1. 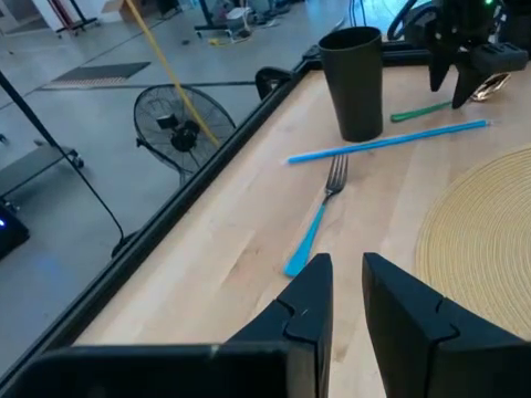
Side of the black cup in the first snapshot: right.
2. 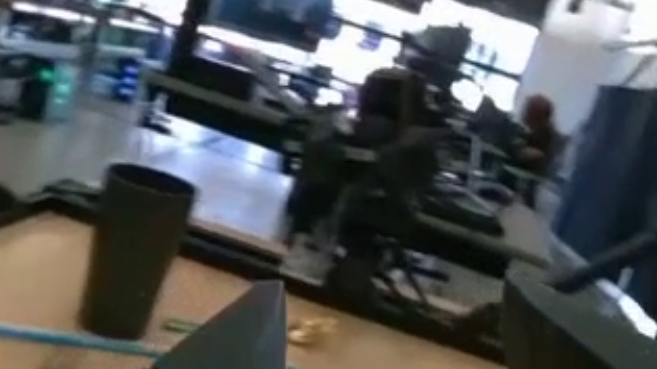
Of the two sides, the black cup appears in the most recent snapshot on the left.
